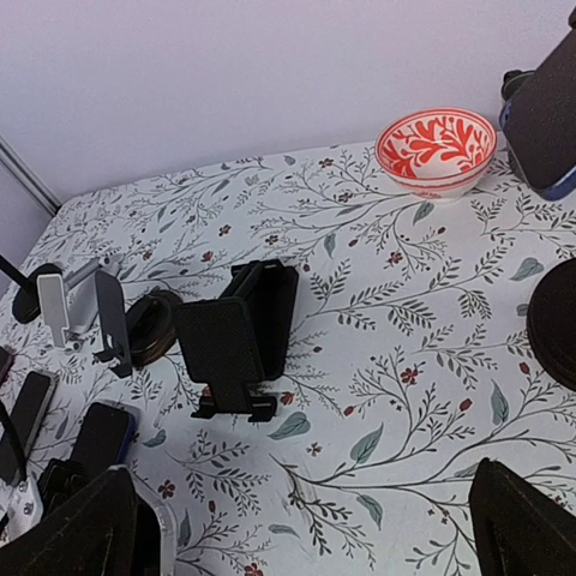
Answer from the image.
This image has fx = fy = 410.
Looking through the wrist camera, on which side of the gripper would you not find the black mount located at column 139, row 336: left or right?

Right.

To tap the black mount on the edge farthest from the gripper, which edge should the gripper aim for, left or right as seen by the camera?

Left.

